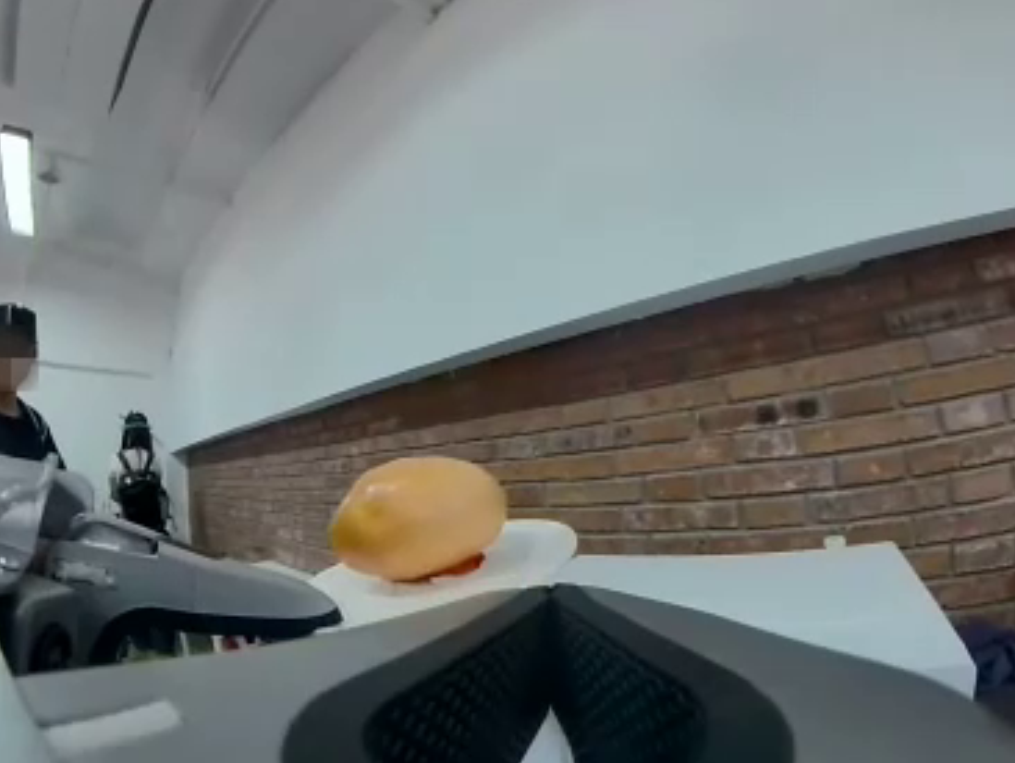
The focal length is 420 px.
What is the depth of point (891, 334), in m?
0.608
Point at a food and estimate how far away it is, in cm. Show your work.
Pixel: (422, 517)
Edges: (418, 459), (418, 581)
Span in the image = 581 − 459 = 122 px
True span ≈ 6.1 cm
Distance = focal length × true span / span in the image = 420 × 6.1 / 122 = 21.0 cm
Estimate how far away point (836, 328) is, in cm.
66.0
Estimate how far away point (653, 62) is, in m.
0.740
